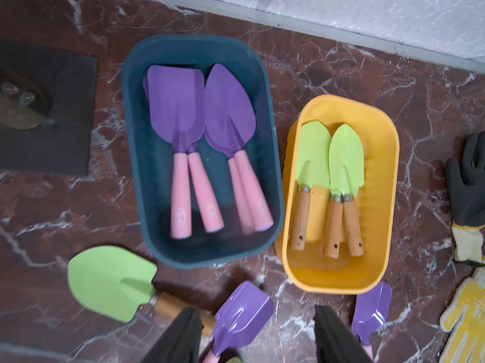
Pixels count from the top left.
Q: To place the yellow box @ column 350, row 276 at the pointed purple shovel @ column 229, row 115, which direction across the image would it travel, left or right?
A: Left
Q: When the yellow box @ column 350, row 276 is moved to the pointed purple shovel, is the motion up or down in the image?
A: Up
